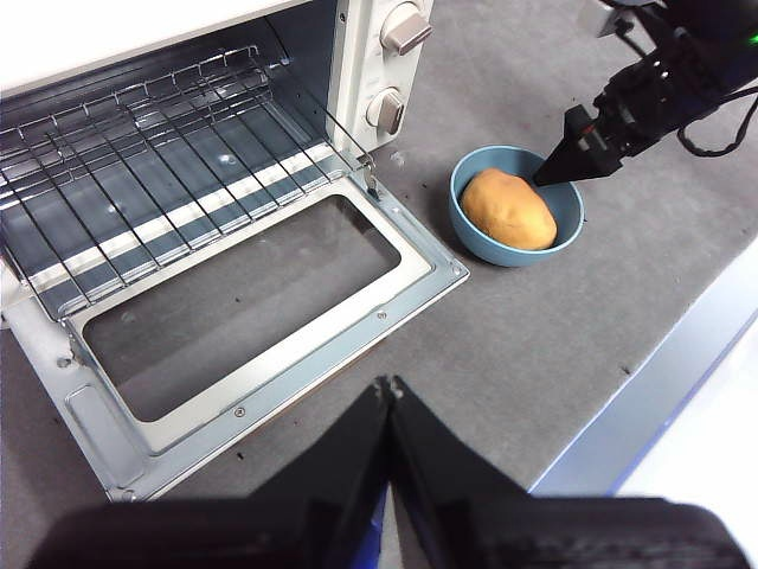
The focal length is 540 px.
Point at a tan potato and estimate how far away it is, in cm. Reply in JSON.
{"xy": [501, 204], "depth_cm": 46.4}
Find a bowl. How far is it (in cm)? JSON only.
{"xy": [561, 198], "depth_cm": 49.2}
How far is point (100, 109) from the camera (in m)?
0.464
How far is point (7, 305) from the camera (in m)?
0.355
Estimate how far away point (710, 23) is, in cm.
34.3
